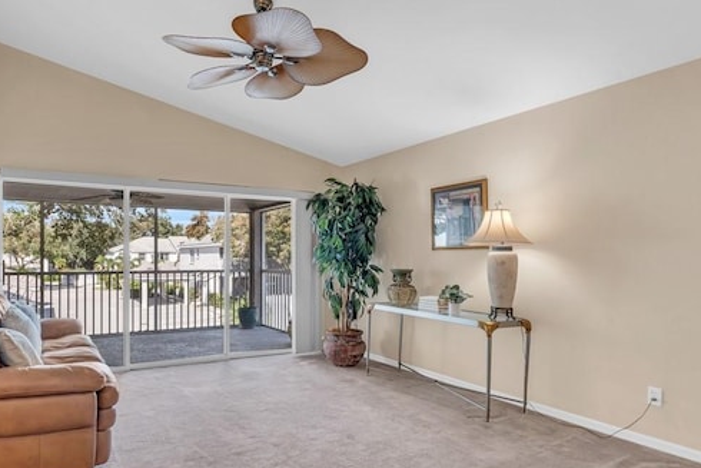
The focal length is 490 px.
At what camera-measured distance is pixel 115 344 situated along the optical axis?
509 centimetres

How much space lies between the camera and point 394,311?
4495mm

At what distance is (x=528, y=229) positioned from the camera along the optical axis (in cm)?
387

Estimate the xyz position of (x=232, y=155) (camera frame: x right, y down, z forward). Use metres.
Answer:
(-1.32, -0.87, 5.47)

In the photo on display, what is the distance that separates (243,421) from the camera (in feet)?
11.1

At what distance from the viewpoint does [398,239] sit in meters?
5.27

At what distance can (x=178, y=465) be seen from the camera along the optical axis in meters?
2.65

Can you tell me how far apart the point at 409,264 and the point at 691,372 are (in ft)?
8.66

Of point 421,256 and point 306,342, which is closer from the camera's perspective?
point 421,256

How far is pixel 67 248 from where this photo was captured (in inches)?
187

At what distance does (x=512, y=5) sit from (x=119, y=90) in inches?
151

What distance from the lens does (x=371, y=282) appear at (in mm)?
5181

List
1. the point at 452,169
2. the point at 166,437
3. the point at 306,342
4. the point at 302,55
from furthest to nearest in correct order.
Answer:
the point at 306,342 → the point at 452,169 → the point at 166,437 → the point at 302,55

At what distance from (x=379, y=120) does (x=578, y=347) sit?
100 inches

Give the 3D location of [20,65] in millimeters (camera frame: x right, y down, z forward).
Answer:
(-2982, -1520, 4433)

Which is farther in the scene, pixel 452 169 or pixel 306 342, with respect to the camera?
pixel 306 342

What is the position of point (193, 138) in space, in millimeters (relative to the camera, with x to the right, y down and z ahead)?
(-1677, -1017, 5256)

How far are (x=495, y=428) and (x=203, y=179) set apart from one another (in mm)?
3763

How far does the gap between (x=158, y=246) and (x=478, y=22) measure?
384 cm

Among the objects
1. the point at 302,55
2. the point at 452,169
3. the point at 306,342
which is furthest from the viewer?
the point at 306,342

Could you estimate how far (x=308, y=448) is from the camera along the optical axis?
2.91m

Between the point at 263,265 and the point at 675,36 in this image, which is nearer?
the point at 675,36

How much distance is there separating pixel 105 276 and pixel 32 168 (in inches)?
48.1
